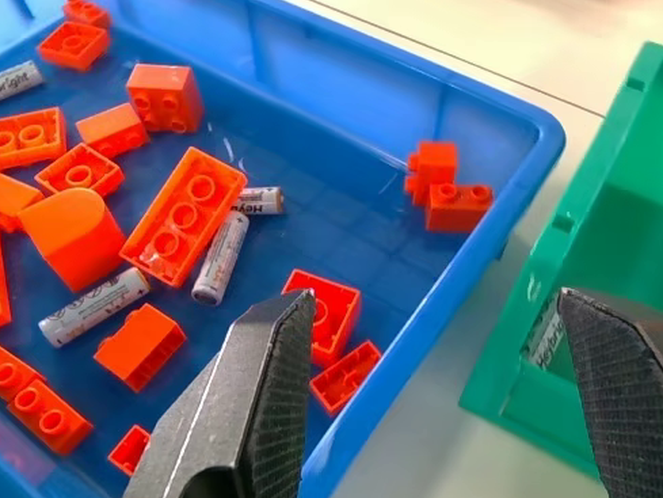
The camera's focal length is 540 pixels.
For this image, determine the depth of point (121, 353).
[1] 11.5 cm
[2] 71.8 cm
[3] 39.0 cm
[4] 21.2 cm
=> 4
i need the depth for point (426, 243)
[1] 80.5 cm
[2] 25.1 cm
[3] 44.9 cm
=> 2
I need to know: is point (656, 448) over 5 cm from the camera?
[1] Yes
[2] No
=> 1
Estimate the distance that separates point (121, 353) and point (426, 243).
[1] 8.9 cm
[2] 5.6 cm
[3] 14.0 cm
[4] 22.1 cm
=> 3
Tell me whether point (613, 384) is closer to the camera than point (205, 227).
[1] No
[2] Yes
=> 2
